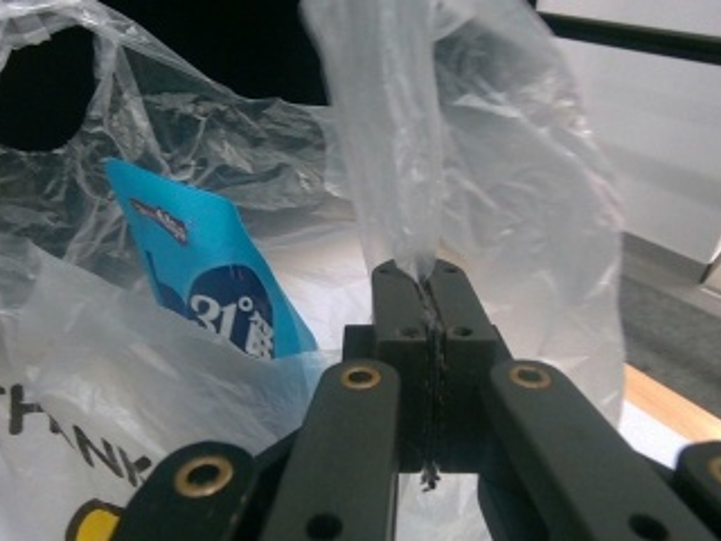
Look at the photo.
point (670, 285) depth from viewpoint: 1532 millimeters.
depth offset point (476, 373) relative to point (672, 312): -1356 millimeters.
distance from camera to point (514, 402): 66 millimeters.
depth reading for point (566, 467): 54 millimeters.
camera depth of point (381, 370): 74 millimeters.
